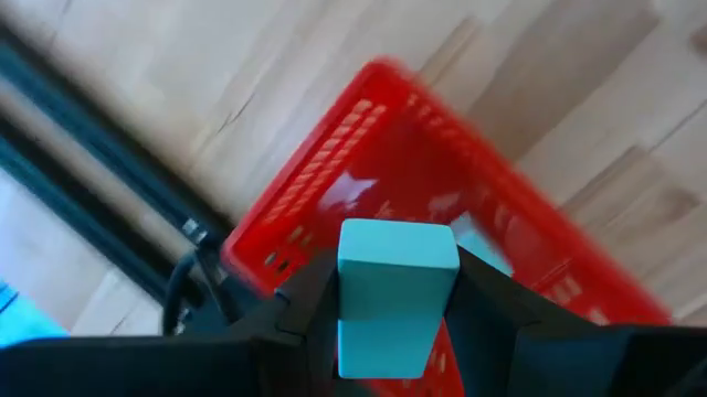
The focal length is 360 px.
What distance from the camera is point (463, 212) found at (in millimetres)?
192

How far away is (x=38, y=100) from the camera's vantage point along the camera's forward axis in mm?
217

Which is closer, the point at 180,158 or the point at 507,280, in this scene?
the point at 507,280

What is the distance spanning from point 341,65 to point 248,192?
3.72 inches

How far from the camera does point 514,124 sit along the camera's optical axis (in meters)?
0.18

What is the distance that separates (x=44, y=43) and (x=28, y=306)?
8.13 inches

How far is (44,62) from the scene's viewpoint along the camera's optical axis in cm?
22.3

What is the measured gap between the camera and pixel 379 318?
0.10m

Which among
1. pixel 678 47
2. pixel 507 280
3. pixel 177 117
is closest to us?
pixel 507 280

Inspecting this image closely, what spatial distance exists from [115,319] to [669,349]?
0.33 metres

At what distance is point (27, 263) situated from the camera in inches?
10.71

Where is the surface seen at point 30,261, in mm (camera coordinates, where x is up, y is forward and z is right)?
(-46, 271, -249)

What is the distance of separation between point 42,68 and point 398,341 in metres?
0.26

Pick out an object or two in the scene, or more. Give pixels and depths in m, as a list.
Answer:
- bin (442, 188): 0.191 m

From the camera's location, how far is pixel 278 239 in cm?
19.5

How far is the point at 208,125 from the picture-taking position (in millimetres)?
214

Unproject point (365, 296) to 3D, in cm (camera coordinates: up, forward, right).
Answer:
(-2.4, 9.3, 0.2)

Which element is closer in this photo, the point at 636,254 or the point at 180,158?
the point at 636,254
